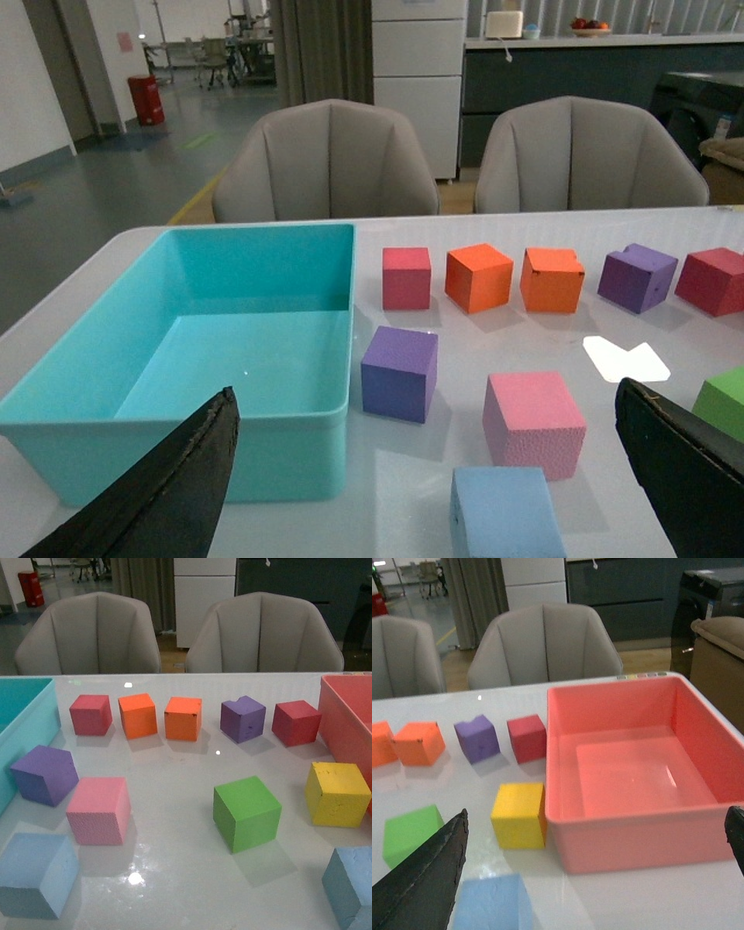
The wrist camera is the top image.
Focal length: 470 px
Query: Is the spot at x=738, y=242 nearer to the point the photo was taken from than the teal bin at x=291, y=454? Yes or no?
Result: no
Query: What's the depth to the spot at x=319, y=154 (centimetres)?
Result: About 103.9 centimetres.
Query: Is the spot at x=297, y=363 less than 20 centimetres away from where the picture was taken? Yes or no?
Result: no
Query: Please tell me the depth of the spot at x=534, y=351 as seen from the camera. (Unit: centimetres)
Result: I'd say 51.1 centimetres.
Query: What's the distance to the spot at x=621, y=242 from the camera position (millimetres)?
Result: About 748 millimetres.
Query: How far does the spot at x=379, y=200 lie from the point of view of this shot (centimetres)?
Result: It's roughly 101.5 centimetres from the lens.
